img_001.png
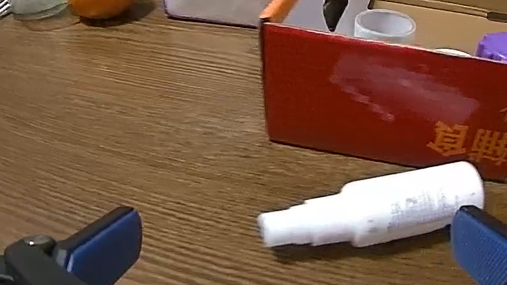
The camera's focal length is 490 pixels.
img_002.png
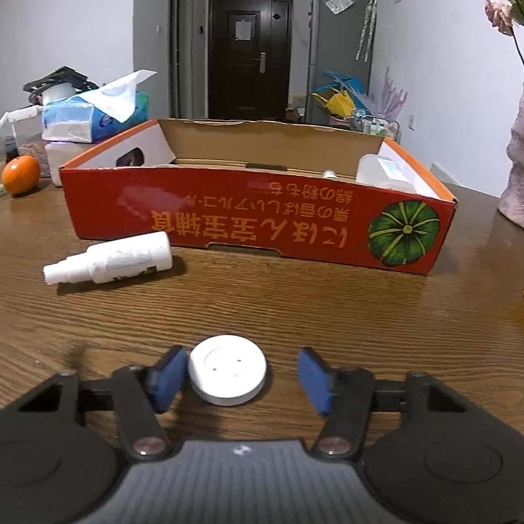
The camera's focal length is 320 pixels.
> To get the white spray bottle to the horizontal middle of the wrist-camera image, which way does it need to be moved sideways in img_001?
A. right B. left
B
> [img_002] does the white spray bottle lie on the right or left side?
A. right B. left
B
